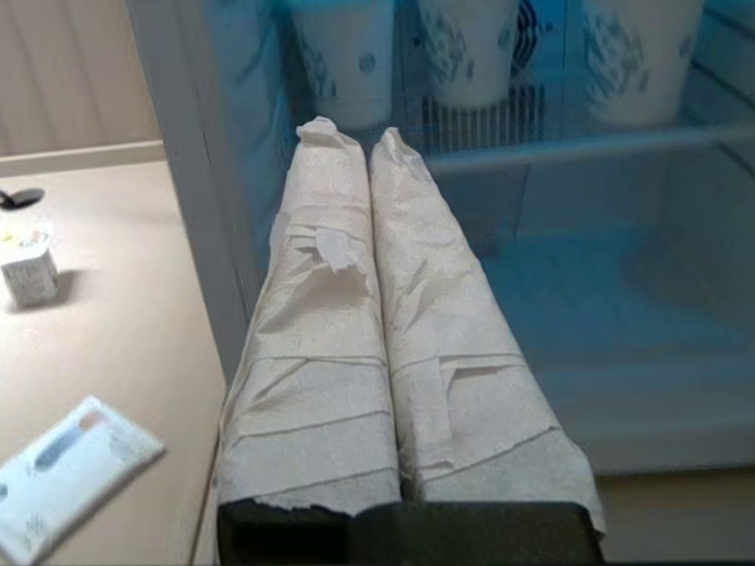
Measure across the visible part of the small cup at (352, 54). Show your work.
Real size ≈ 6.0 cm
Edges: (302, 56), (392, 53)
Apparent size = √((392 − 302)² + (56 − 53)²) = 90 px
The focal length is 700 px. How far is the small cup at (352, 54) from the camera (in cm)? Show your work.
Depth = focal length × real size / apparent size = 700 × 6.0 / 90 = 46.7 cm
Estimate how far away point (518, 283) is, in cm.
55.3
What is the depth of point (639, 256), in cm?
56.0
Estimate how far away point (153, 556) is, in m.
0.45
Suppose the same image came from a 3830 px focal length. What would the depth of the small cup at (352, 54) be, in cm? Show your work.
Depth = focal length × real size / apparent size = 3830 × 6.0 / 90 = 255.3 cm
